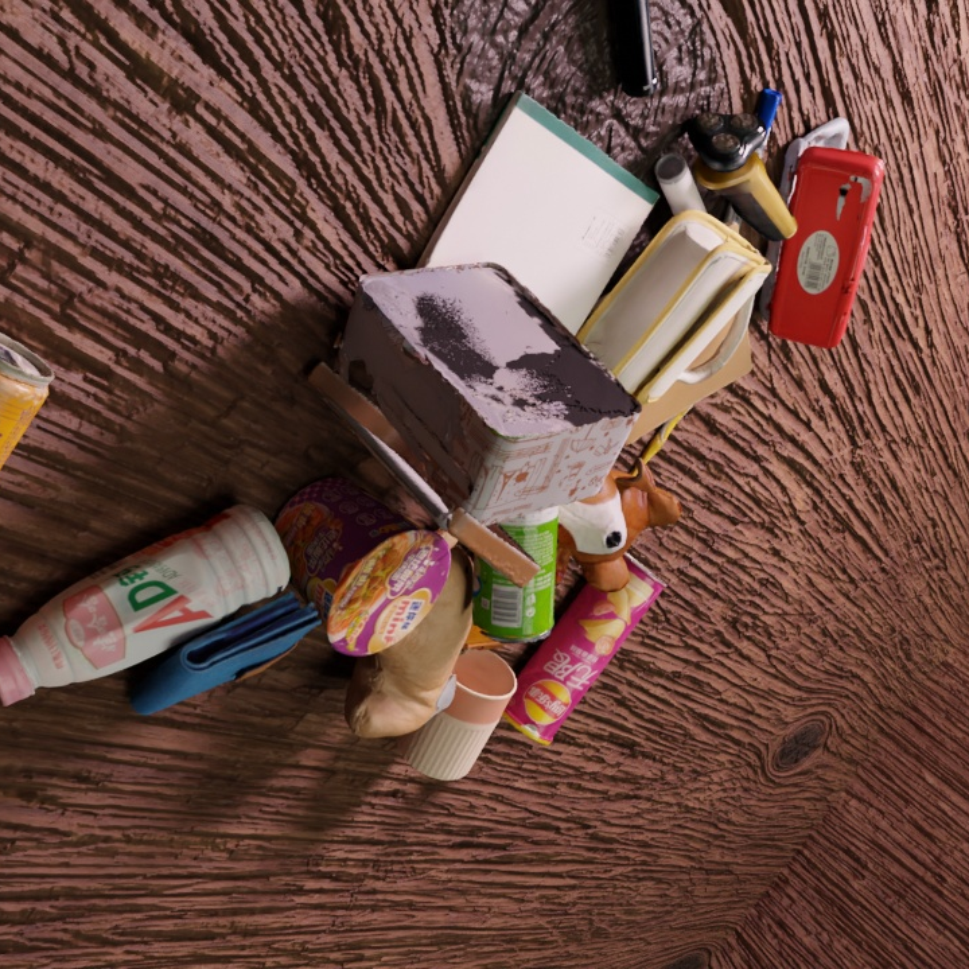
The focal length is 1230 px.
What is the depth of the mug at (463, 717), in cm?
118.0
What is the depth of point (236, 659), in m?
0.849
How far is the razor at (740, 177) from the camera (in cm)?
102.4
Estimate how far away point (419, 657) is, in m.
0.982
